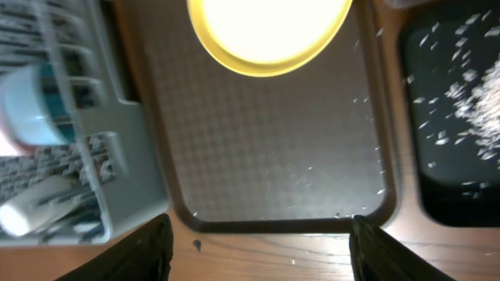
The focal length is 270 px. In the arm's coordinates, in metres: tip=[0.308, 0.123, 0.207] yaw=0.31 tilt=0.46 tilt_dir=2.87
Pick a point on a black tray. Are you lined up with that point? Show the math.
Black tray: pixel (473, 206)
Going straight down, the gripper lands at: (335, 138)
Error right in the picture ≈ 0.132 m
Error up in the picture ≈ -0.057 m
Picture right, in the arm's axes = (cos(yaw), sin(yaw)) = (cos(0.31), sin(0.31)) = (0.952, 0.305)
Picture up, in the arm's axes = (-sin(yaw), cos(yaw)) = (-0.305, 0.952)
Move = error right · picture right + error up · picture up = 0.132 · (0.952, 0.305) + (-0.057) · (-0.305, 0.952) = (0.143, -0.014) m
New position = tip + move = (0.308, 0.123) + (0.143, -0.014) = (0.451, 0.109) m
Distance to move = √(0.143² + (-0.014)²) = 0.144 m
Lined up (within 0.02 m)? 0.144 ≥ 0.02, so no
